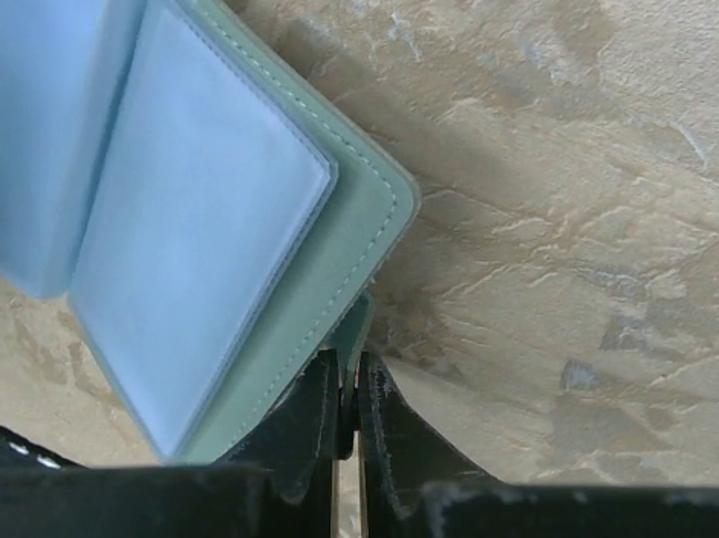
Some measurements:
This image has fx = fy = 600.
* **true distance the spot at (184, 376) to the spot at (265, 410):** 0.023 meters
* **depth reading for the spot at (265, 410):** 0.133 meters
* **the spot at (184, 376) depth from viewpoint:** 0.142 meters
* **viewer distance to the spot at (618, 219):** 0.124 meters
* **depth gap the spot at (514, 416) vs the spot at (491, 176):** 0.025 meters
* **the spot at (302, 333) depth:** 0.127 meters
